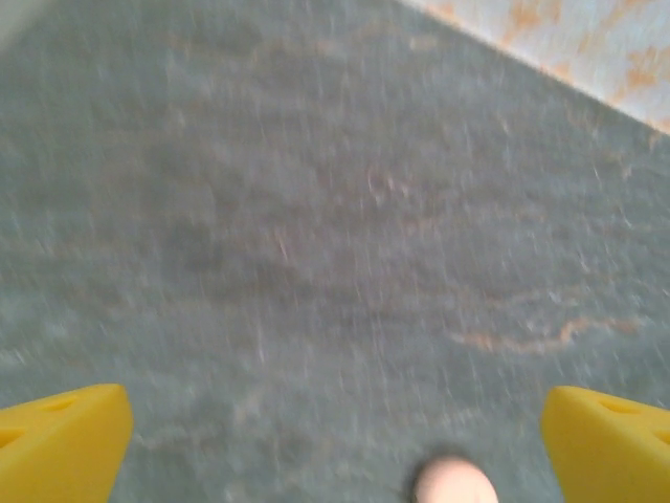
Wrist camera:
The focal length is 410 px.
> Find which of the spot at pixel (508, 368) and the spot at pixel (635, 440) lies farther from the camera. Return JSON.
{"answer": "spot at pixel (508, 368)"}
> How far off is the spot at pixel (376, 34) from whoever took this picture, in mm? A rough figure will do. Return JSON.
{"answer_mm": 382}
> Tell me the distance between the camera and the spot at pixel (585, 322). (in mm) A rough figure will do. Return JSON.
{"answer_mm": 321}
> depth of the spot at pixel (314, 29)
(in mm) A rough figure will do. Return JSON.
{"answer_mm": 362}
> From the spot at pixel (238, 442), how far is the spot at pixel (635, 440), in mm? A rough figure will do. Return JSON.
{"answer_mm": 202}
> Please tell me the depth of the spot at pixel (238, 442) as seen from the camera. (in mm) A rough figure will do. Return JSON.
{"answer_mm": 226}
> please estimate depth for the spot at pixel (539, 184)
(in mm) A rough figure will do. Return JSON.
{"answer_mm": 365}
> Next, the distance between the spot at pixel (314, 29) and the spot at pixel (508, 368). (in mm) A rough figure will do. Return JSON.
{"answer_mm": 320}
